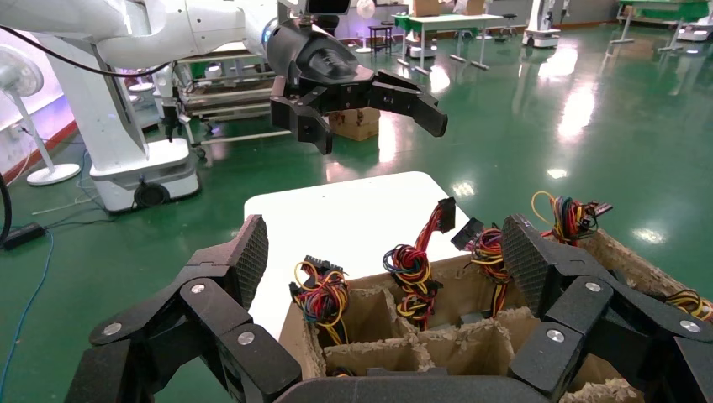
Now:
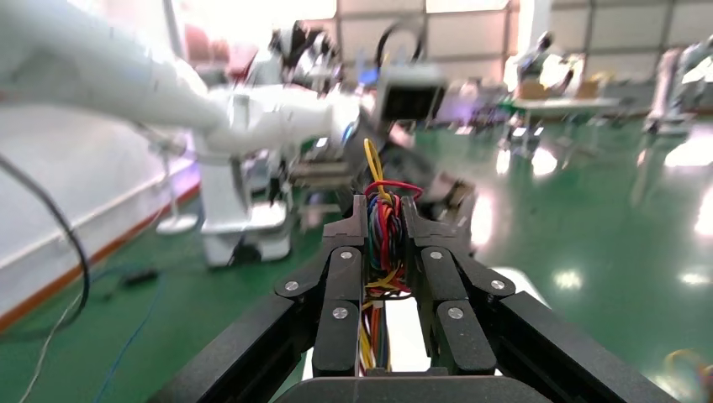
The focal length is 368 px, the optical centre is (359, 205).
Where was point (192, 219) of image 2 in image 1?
[74, 163]
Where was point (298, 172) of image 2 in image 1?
[194, 102]
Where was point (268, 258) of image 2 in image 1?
[177, 197]
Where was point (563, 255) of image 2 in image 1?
[460, 161]
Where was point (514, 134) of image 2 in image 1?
[413, 50]
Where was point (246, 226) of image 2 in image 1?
[146, 164]
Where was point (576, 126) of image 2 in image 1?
[466, 42]
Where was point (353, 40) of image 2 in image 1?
out of view
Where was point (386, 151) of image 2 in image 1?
[309, 46]
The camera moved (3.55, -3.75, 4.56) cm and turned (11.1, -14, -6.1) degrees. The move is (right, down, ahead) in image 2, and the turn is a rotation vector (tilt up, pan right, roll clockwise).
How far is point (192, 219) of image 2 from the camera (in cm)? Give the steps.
Match in image 1: (74, 163)
Lens distortion: small
Without the rotation = (74, 163) rotated by (-11.1, 14, 6.1) degrees = (200, 214)
Parallax in x = 200 - 192 = 8 px, too small to triangulate
Estimated depth ≈ 351.9 cm
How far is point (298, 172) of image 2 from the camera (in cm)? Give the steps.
Match in image 1: (194, 102)
Lens distortion: small
Without the rotation = (194, 102) rotated by (-11.1, 14, 6.1) degrees = (304, 170)
Parallax in x = 304 - 298 = 6 px, too small to triangulate
Estimated depth ≈ 344.7 cm
